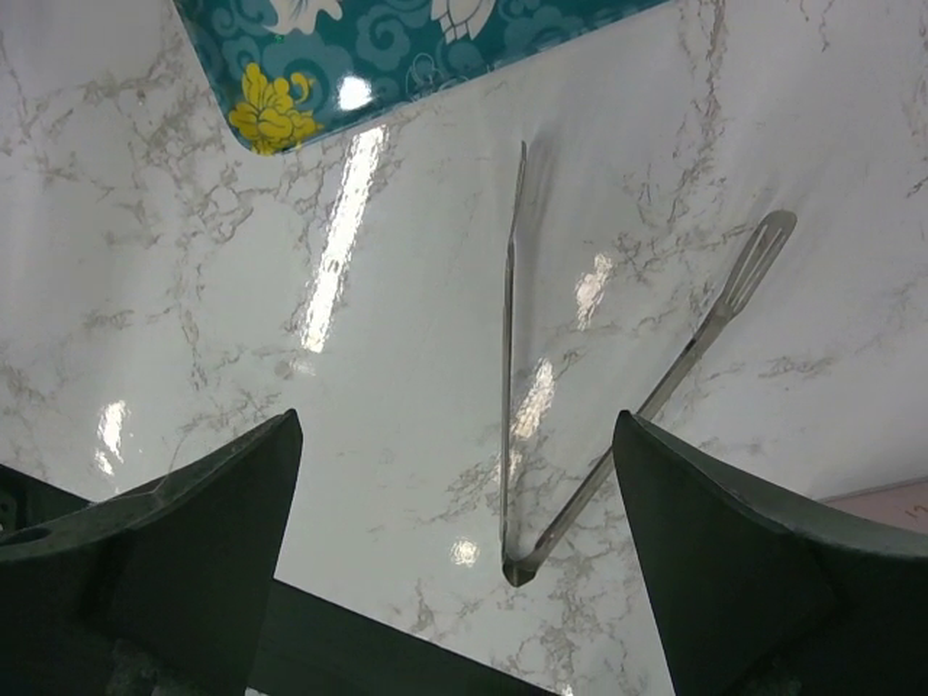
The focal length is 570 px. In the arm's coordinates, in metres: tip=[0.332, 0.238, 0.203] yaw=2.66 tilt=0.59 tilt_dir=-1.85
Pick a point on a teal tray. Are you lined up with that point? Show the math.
Teal tray: at (300, 71)
Where the gripper would land: (500, 291)
Gap right in the picture ~ -0.107 m
Gap up in the picture ~ 0.119 m
Picture right, in the arm's axes = (cos(yaw), sin(yaw)) = (cos(2.66), sin(2.66)) = (-0.886, 0.463)
Picture up, in the arm's axes = (-sin(yaw), cos(yaw)) = (-0.463, -0.886)
Move = gap right * picture right + gap up * picture up = -0.107 * (-0.886, 0.463) + 0.119 * (-0.463, -0.886) = (0.040, -0.155) m
Goal = tip + move = (0.332, 0.238) + (0.040, -0.155) = (0.372, 0.083) m
Distance to move = sqrt(0.040**2 + (-0.155)**2) = 0.160 m
Lined up (within 0.02 m)? 0.160 >= 0.02, so no
